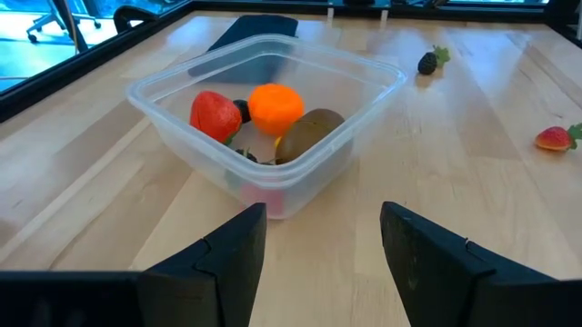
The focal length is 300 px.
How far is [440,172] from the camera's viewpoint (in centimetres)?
24.9

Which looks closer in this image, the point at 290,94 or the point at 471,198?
the point at 471,198

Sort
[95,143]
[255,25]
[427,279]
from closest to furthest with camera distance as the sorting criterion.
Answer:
[427,279], [95,143], [255,25]

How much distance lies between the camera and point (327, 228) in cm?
20.9

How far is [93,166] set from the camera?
0.864ft

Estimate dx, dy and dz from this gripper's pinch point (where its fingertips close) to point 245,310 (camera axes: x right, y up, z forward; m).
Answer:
(-0.024, -0.021, -0.028)

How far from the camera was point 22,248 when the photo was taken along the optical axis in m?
0.200

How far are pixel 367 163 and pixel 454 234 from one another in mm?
186

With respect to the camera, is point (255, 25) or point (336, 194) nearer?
point (336, 194)

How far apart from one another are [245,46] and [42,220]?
0.225m

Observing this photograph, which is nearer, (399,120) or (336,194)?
(336,194)

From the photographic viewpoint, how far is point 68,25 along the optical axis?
7.728 feet

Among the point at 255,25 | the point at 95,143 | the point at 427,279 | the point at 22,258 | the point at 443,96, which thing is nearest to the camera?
the point at 427,279

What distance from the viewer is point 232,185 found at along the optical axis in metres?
0.218

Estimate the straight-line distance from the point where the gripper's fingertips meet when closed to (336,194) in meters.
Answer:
0.125

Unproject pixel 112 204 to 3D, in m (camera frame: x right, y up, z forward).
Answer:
(-0.142, -0.030, 0.229)

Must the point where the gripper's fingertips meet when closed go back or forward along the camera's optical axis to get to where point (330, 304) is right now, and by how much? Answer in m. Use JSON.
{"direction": "forward", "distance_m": 0.059}

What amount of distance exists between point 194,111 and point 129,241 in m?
0.111

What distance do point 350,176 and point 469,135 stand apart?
13.7cm

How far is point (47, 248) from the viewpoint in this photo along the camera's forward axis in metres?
0.200

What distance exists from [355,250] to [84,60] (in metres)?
0.458

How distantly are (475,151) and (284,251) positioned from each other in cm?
20.1

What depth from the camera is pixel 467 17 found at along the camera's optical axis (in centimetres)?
55.3

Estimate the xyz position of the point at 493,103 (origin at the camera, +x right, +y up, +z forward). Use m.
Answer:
(0.228, 0.072, 0.333)

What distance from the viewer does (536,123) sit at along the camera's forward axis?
30.0cm

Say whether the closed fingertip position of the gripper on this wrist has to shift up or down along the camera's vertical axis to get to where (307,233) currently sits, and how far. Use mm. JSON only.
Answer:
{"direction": "down", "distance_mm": 28}

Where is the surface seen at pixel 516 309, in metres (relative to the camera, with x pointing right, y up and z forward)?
(0.035, -0.022, 0.045)
